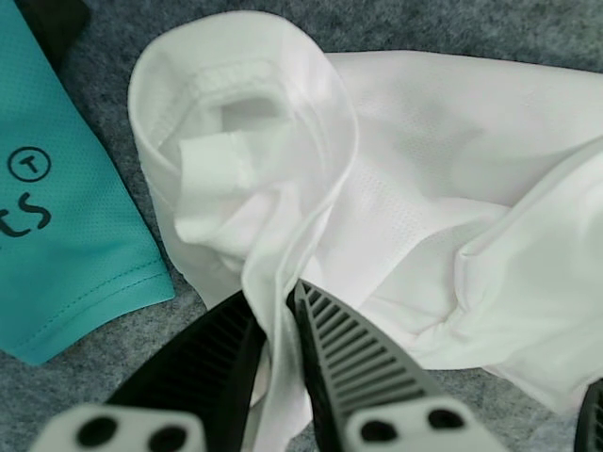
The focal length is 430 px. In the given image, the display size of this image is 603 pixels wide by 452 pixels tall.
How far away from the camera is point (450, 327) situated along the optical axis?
0.589 ft

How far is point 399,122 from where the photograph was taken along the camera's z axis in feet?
0.519

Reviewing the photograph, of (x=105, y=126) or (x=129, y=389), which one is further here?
(x=105, y=126)

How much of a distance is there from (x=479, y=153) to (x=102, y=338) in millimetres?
174

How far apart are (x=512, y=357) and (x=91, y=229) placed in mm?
180

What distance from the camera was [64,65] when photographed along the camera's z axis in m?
0.144

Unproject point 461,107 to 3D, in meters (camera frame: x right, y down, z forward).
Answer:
(0.060, -0.041, 0.154)

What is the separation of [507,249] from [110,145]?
6.09 inches

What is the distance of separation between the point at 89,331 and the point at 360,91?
0.151 metres

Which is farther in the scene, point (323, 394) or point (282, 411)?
point (282, 411)

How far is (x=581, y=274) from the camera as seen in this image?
16.6 cm

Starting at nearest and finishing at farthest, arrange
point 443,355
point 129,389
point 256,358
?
point 129,389, point 256,358, point 443,355

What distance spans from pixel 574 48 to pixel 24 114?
0.181 metres

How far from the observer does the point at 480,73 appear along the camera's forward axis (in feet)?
0.500

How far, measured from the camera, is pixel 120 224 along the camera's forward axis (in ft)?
0.526

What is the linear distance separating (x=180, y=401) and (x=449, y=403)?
2.25 inches

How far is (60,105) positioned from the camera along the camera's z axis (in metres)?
0.132

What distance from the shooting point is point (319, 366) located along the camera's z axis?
0.104 meters

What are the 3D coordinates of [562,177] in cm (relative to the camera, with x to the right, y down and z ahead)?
(9.6, -1.6, 15.4)

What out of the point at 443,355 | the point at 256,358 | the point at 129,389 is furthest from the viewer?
the point at 443,355

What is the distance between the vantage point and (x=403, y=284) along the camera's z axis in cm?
17.9

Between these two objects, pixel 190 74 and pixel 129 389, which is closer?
pixel 129 389

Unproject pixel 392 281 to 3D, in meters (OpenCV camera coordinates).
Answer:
(0.041, 0.024, 0.178)
